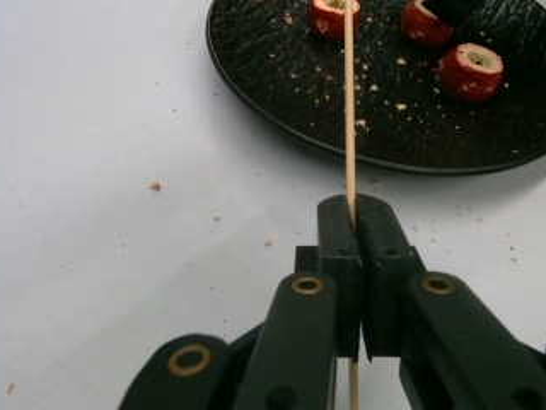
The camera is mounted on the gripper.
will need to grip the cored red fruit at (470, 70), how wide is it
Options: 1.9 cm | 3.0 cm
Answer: 3.0 cm
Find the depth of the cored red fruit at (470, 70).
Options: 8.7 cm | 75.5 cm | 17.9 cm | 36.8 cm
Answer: 17.9 cm
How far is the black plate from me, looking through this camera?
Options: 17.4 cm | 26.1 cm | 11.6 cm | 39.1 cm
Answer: 17.4 cm
